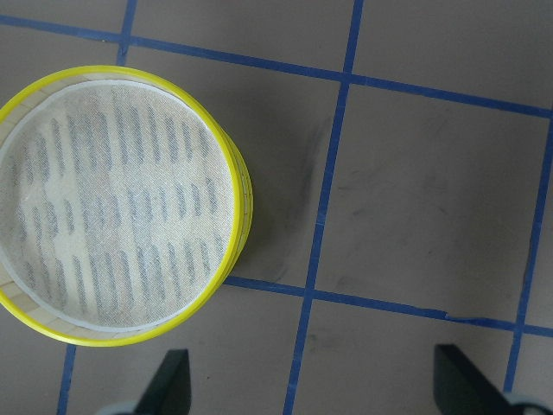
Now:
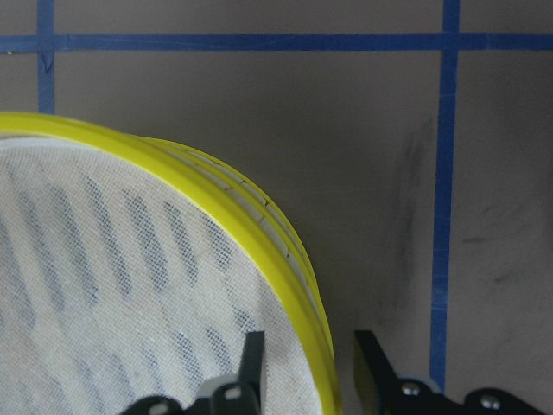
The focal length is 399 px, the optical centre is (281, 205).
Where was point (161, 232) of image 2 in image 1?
[178, 135]
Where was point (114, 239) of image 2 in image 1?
[156, 134]
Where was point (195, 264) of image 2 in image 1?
[191, 152]
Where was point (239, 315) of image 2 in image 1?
[208, 179]
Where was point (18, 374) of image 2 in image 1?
[98, 191]
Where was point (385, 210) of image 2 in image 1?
[298, 163]
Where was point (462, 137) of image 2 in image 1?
[345, 130]
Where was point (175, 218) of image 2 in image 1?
[186, 130]
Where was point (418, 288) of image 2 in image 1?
[310, 210]
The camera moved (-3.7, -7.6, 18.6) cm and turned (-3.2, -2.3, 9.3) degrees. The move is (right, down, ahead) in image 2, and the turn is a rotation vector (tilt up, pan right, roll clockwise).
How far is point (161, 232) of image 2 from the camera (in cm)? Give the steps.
In image 1: (178, 135)
Lens distortion: small
Corrected for the turn = (178, 135) rotated by (3.2, 2.3, -9.3) degrees = (182, 129)
Disparity in y = 129 - 232 = -103 px
Pixels from centre = 129 - 205 = -76 px
Depth = (focal length · move down - pixels from centre · move ahead) / disparity = (399 · (-7.6) - (-76) · 18.6) / (-103) = (-3032.4 - (-1413.6)) / (-103) = -1618.8 / (-103) = 15.7 cm
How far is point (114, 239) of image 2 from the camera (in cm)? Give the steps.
In image 1: (156, 134)
Lens distortion: small
Corrected for the turn = (156, 134) rotated by (3.2, 2.3, -9.3) degrees = (161, 132)
Disparity in y = 132 - 239 = -107 px
Pixels from centre = 132 - 205 = -73 px
Depth = (focal length · move down - pixels from centre · move ahead) / disparity = (399 · (-7.6) - (-73) · 18.6) / (-107) = (-3032.4 - (-1357.8)) / (-107) = -1674.6 / (-107) = 15.7 cm
